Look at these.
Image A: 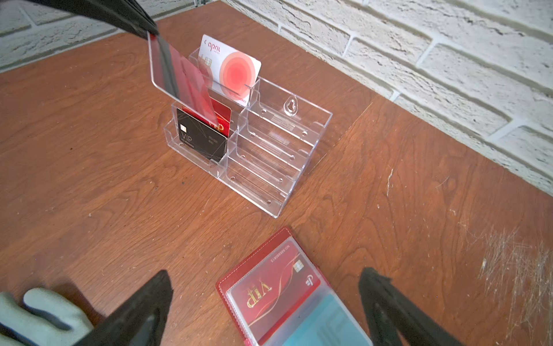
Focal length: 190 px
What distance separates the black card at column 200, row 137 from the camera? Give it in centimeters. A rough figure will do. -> Approx. 28 centimetres.
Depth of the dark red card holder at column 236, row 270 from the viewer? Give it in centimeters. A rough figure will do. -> Approx. 22 centimetres.
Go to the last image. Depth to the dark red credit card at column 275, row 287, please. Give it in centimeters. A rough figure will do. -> Approx. 21 centimetres.
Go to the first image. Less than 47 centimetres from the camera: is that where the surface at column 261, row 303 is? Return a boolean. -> True
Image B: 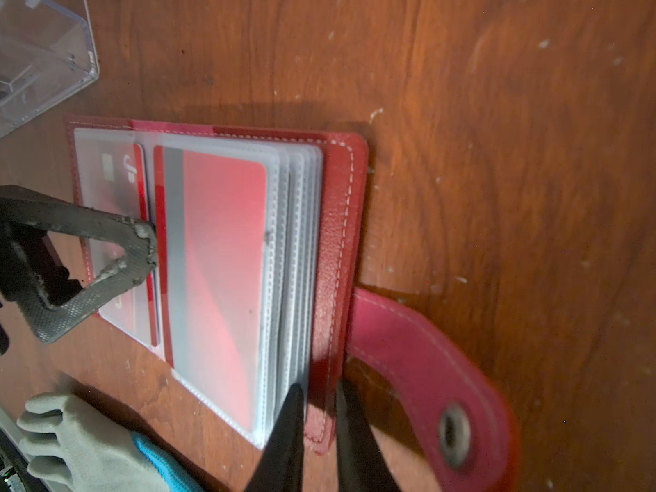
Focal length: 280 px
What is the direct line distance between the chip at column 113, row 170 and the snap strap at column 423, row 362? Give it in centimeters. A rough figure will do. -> Approx. 14 centimetres.
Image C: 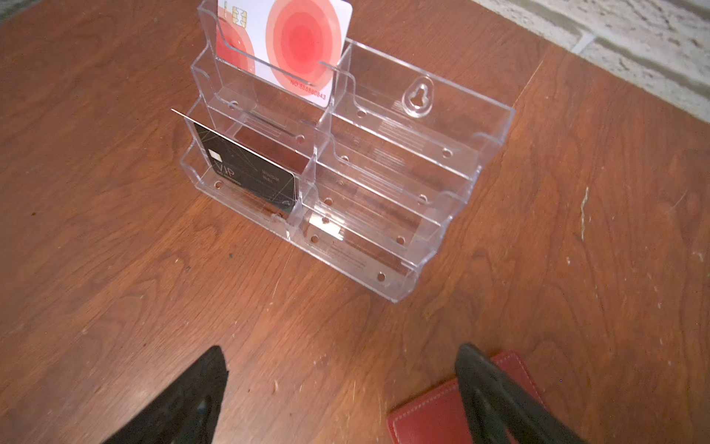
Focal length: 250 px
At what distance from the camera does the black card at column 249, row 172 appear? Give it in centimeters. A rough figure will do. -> Approx. 20 centimetres.
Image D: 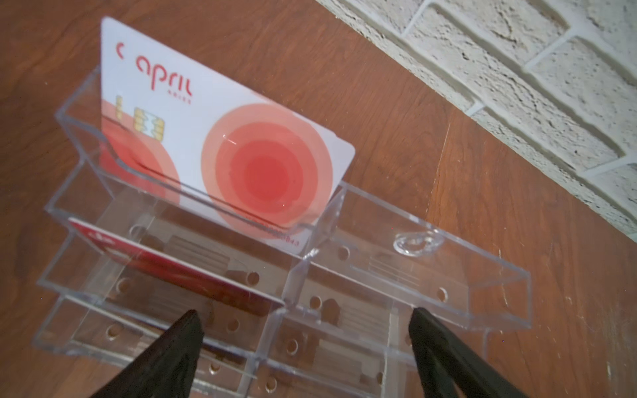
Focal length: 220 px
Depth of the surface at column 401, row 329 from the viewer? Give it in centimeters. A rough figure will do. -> Approx. 18 centimetres.
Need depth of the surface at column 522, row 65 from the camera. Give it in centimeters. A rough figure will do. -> Approx. 26 centimetres.
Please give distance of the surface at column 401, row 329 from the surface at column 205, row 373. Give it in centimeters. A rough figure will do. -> Approx. 15 centimetres.
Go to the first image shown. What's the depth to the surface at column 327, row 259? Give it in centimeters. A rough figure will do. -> Approx. 24 centimetres.
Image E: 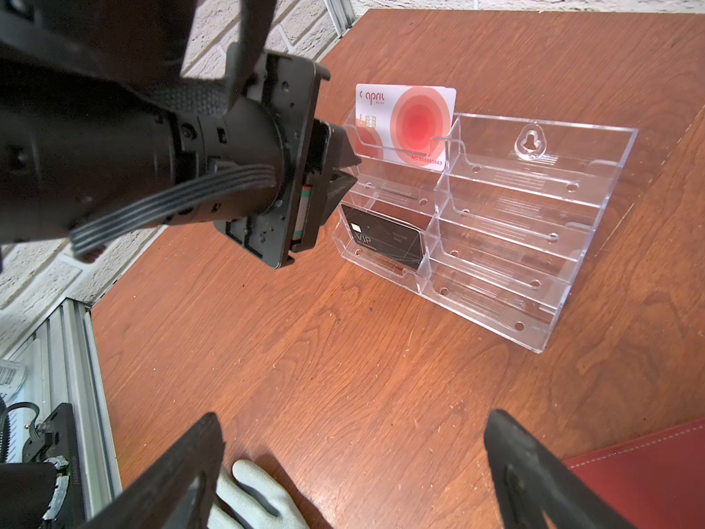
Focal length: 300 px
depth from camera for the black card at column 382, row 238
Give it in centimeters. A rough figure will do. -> Approx. 28 centimetres.
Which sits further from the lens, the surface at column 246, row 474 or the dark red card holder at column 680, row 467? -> The surface at column 246, row 474.
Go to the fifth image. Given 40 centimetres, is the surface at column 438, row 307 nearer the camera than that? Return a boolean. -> True
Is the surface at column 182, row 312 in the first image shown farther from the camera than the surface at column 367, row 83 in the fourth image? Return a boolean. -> False
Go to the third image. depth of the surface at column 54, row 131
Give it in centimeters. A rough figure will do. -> Approx. 24 centimetres.
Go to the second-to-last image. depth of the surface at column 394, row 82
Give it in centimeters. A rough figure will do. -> Approx. 29 centimetres.
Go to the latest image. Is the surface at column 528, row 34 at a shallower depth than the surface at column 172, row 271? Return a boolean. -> True
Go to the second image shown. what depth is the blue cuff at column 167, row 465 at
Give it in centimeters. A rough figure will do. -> Approx. 16 centimetres.
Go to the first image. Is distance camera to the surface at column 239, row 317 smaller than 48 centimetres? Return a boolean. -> True
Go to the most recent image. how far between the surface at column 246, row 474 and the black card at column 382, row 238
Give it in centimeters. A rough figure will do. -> Approx. 22 centimetres.
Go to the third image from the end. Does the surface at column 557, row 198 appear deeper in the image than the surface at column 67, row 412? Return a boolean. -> True
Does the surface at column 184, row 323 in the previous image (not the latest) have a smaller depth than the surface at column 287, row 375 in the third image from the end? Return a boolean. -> True
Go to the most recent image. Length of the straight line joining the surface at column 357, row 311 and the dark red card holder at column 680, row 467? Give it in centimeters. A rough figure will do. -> Approx. 22 centimetres.
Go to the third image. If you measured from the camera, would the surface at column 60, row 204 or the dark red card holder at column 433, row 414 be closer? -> The dark red card holder at column 433, row 414.
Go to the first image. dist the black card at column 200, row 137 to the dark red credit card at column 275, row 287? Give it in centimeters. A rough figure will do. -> Approx. 20 centimetres.
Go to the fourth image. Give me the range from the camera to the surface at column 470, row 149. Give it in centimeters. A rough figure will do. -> Approx. 29 centimetres.
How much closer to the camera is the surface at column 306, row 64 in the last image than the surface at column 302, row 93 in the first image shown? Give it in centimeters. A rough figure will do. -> 26 centimetres.
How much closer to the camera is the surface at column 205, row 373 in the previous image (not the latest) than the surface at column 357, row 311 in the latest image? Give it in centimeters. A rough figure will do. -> 16 centimetres.
